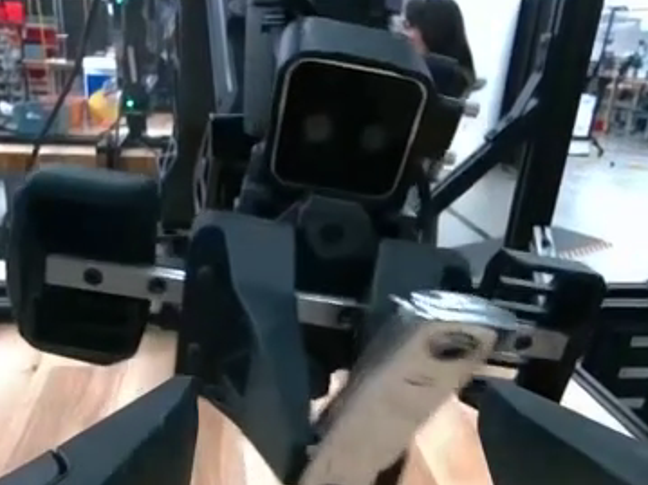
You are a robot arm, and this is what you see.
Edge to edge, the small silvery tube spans 17 mm.
